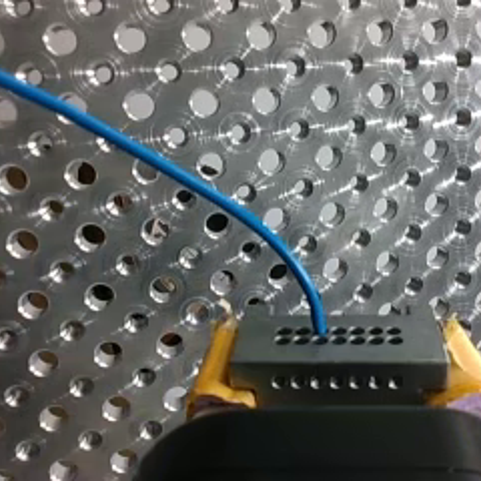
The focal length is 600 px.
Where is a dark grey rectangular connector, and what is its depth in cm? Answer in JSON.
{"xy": [375, 363], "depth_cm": 12.0}
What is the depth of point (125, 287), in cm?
20.1
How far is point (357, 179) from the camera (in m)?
0.214
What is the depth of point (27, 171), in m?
0.186
